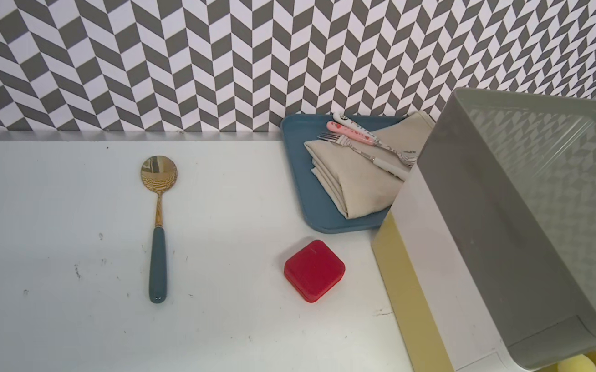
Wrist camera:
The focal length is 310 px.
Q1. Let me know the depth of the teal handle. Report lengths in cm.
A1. That's 34 cm.

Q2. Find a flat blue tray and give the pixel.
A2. (299, 160)

